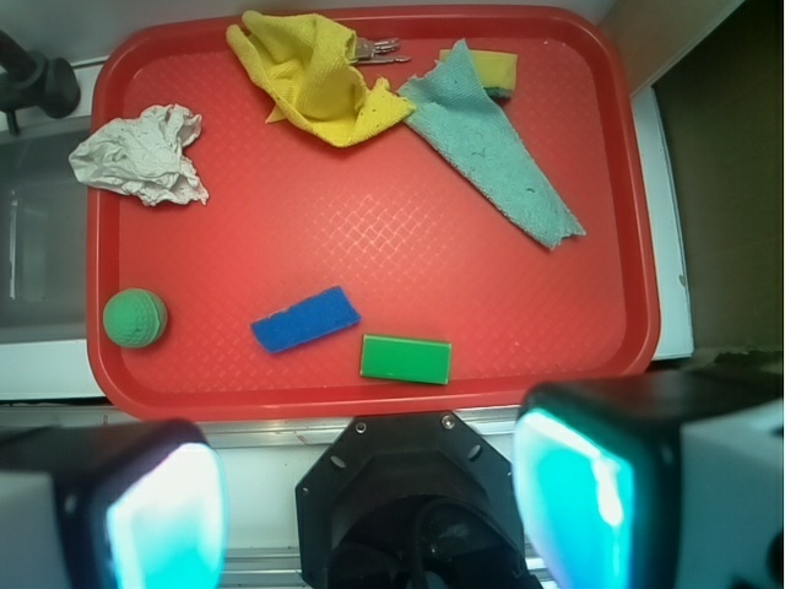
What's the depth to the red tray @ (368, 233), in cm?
The red tray @ (368, 233) sits about 34.2cm away.
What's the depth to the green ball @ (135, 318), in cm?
The green ball @ (135, 318) sits about 30.3cm away.
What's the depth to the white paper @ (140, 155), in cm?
The white paper @ (140, 155) sits about 32.5cm away.
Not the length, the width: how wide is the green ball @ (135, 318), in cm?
Probably around 4.6cm.
